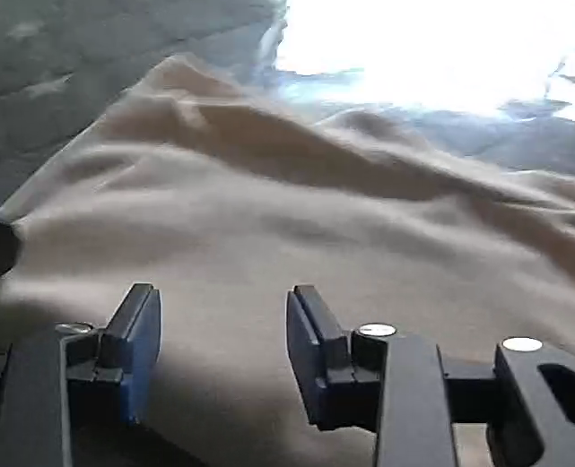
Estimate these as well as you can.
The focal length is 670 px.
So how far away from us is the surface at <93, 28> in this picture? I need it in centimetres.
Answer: It's 34.7 cm away.
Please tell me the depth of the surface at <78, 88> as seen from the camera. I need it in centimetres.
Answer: It's roughly 29.8 cm from the lens.
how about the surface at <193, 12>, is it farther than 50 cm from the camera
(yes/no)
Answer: No.
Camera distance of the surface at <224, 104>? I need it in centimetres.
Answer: 26.9 cm or so.
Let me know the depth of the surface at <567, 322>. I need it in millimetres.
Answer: Close to 205 mm.
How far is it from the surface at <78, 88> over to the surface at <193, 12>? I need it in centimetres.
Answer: That's roughly 10.4 cm.
